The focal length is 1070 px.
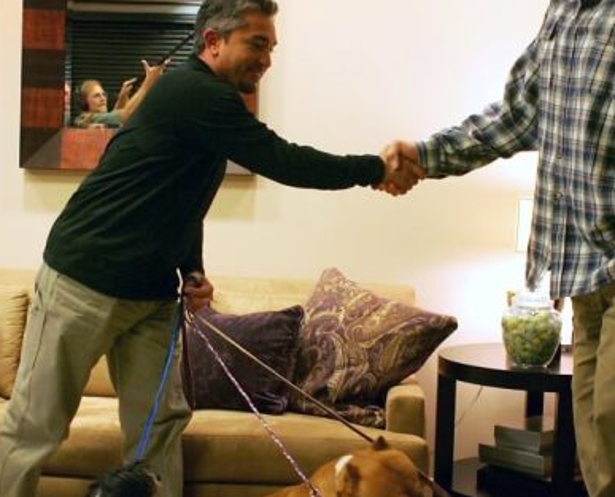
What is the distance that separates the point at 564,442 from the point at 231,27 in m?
1.56

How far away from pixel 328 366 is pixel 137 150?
1.04 metres

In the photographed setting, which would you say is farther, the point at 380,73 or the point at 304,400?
the point at 380,73

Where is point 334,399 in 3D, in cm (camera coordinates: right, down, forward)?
(8, 45, 320)

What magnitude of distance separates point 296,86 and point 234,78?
1.32 metres

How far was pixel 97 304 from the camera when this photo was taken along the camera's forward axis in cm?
254

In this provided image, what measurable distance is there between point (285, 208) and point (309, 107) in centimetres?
38

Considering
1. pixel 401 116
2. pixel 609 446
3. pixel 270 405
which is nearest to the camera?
pixel 609 446

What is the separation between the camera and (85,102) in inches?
154

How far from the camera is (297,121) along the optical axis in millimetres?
3915

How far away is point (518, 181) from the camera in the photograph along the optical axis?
391cm

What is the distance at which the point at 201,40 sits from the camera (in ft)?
8.55

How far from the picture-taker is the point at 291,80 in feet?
12.8

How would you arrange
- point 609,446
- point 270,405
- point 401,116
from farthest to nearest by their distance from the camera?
point 401,116, point 270,405, point 609,446

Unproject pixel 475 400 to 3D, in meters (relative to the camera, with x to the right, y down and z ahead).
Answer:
(0.62, 0.56, 3.98)

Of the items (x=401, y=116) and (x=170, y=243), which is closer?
(x=170, y=243)

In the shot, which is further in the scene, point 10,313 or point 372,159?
point 10,313

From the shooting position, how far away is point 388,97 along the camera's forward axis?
3.91m

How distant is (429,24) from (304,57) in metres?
0.47

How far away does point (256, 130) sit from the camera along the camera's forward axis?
99.3 inches

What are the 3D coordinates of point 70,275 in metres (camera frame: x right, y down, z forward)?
(-0.57, 0.06, 2.54)

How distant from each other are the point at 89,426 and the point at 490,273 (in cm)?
165

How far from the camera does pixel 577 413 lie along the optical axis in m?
2.60
